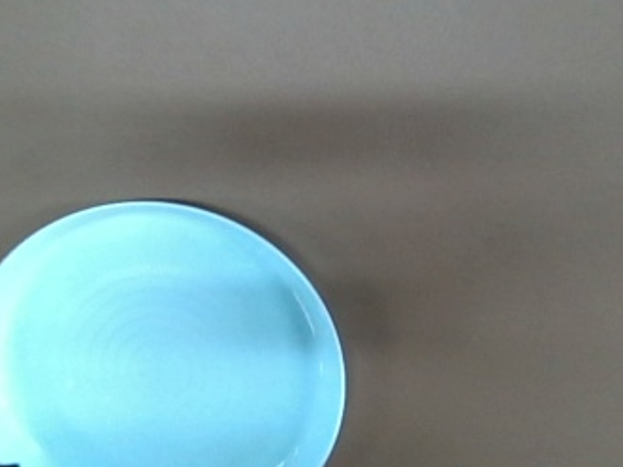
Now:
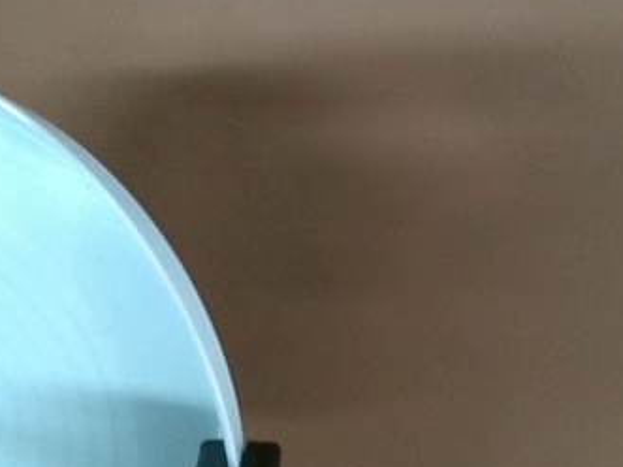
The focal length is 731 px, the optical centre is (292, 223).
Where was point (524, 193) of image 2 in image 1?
[468, 330]
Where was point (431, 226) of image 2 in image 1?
[374, 365]
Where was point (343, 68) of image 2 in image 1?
[279, 205]
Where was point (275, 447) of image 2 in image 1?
on the gripper
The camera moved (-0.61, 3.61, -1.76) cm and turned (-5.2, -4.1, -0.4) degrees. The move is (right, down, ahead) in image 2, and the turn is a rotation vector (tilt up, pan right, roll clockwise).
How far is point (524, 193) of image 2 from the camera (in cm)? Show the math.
Same point in image 1: (468, 330)
Lens distortion: small
Corrected for the turn = (468, 330) rotated by (5.2, 4.1, 0.4) degrees = (522, 266)
Parallax in y = 266 - 193 = 73 px
Pixels from centre = 266 - 223 = 43 px
Depth = (focal length * move down - pixels from centre * move ahead) / parallax = (731 * 3.61 - 43 * (-1.76)) / 73 = (2638.91 - (-75.68)) / 73 = 2714.59 / 73 = 37.2 cm
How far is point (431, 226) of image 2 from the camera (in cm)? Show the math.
Same point in image 1: (374, 365)
Lens distortion: small
Corrected for the turn = (374, 365) rotated by (5.2, 4.1, 0.4) degrees = (425, 299)
Parallax in y = 299 - 226 = 73 px
Pixels from centre = 299 - 223 = 76 px
Depth = (focal length * move down - pixels from centre * move ahead) / parallax = (731 * 3.61 - 76 * (-1.76)) / 73 = (2638.91 - (-133.76)) / 73 = 2772.67 / 73 = 38.0 cm
